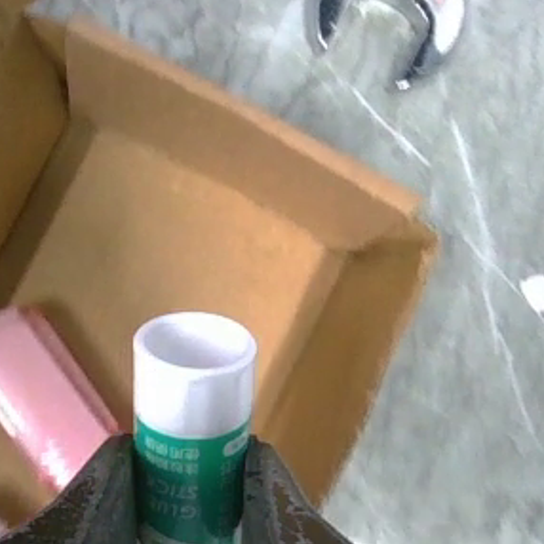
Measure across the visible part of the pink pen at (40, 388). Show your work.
Actual size ≈ 2.4 cm
Endpoints: (1, 421), (74, 361)
Apparent size = √((74 − 1)² + (421 − 361)²) = 94 px
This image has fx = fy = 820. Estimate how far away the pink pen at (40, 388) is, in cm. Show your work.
Distance = focal length × actual size ÷ apparent size = 820 × 2.4 ÷ 94 = 20.9 cm
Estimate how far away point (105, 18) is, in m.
0.230
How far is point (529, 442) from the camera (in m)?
0.242
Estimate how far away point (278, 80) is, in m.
0.234
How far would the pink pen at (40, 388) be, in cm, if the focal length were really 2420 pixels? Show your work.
Distance = focal length × actual size ÷ apparent size = 2420 × 2.4 ÷ 94 = 61.8 cm
